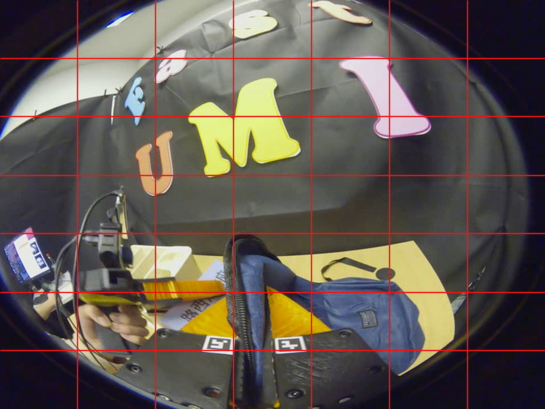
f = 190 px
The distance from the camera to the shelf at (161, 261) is 38.0cm.
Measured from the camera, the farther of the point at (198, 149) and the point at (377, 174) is the point at (198, 149).
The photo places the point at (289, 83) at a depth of 41.6cm.
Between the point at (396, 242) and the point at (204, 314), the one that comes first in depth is the point at (204, 314).
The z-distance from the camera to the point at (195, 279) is 37.6cm.
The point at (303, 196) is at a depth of 50.8cm.
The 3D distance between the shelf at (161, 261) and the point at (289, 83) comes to 66.4cm.
